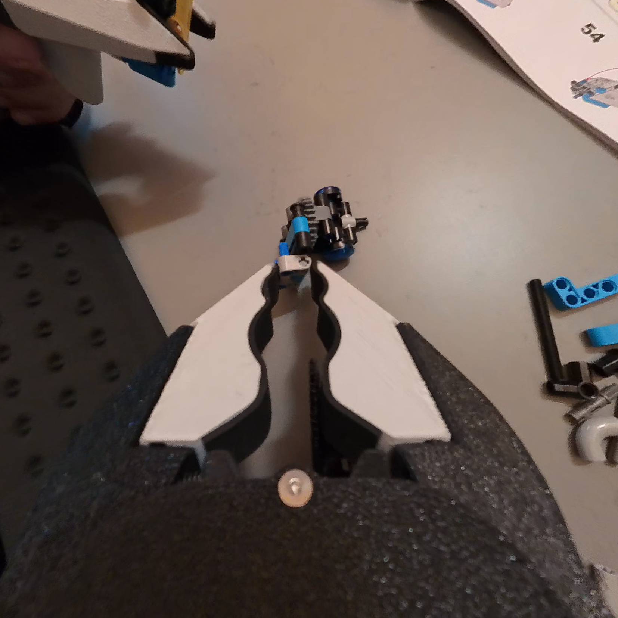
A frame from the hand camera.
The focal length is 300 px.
Operator: Give me the depth of point (26, 40).
Robot: 120 millimetres
Operator: dist point (26, 40) to point (426, 306)?
Robot: 218 millimetres
Operator: As seen in the photo, which lies farther from the camera: point (214, 391) or point (162, 550)?
Robot: point (214, 391)
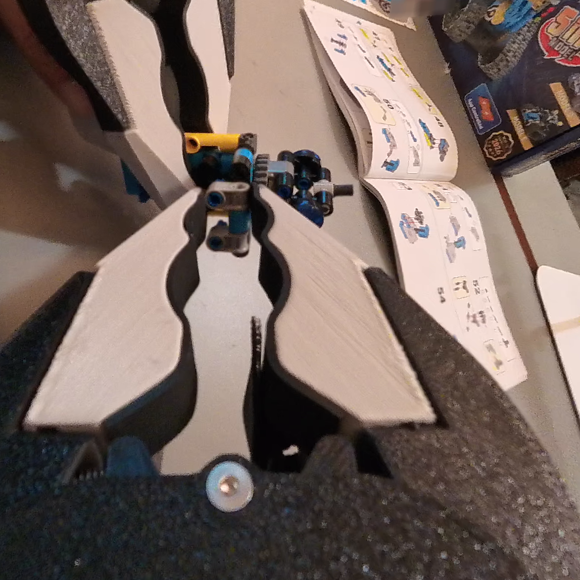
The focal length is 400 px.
Operator: Give me the depth of point (185, 90).
Robot: 160 millimetres
Operator: dist point (343, 468) to point (185, 90)?
Robot: 159 millimetres
Operator: As seen in the photo, which lies farther from the camera: point (562, 398) or point (214, 197)?
Robot: point (562, 398)
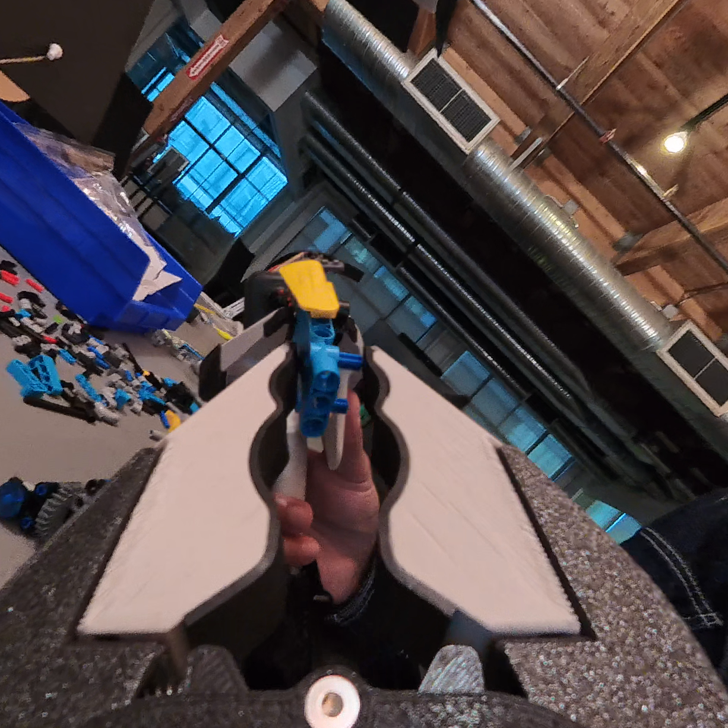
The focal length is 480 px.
Operator: Give me the depth of point (436, 96).
Robot: 3563 millimetres
Operator: dist point (24, 88) to point (436, 96)?
Robot: 3616 millimetres
Operator: As seen in the photo, which lies farther from the camera: point (24, 88) or point (623, 624)?
Robot: point (24, 88)
